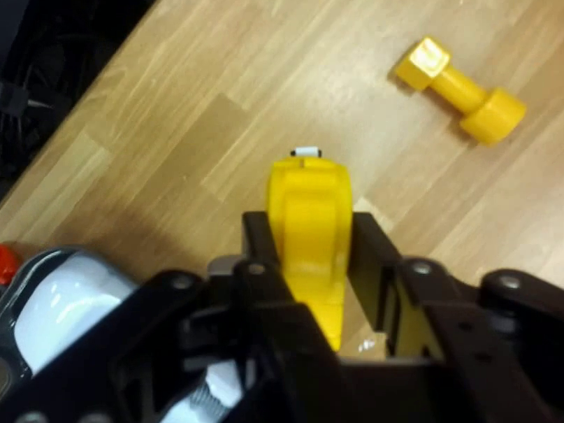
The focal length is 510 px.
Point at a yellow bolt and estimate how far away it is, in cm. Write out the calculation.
Location: (493, 110)
Opposite edges: (411, 50), (511, 130)
Apparent size = sqrt((511 - 411)^2 + (130 - 50)^2) = 128 px
Real size: about 7.0 cm
Depth = focal length * real size / apparent size = 510 * 7.0 / 128 = 27.9 cm
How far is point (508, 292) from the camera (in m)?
0.12
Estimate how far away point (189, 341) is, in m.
0.12
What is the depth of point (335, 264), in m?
0.16
